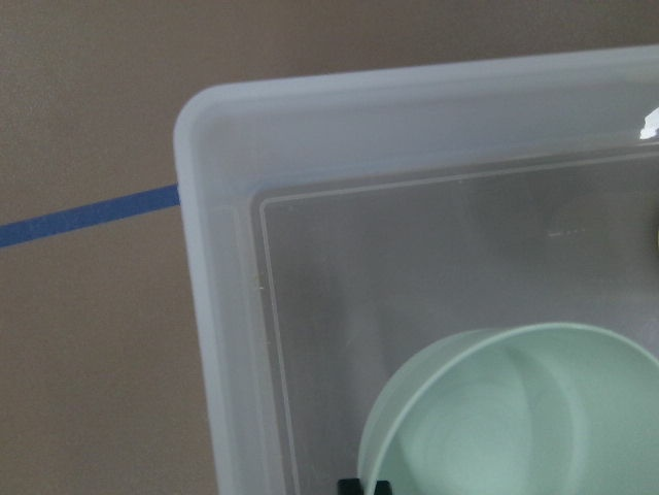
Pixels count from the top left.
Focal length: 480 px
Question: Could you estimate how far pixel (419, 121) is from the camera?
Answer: 17.0 cm.

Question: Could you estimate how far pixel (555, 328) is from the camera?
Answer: 19.1 cm.

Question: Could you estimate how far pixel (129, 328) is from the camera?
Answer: 22.3 cm.

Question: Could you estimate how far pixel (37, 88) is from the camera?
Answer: 22.5 cm.

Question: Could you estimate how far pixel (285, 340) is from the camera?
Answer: 22.8 cm.

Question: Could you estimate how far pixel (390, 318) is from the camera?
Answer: 23.3 cm.

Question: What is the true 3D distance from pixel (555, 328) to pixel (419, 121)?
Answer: 9.8 cm.

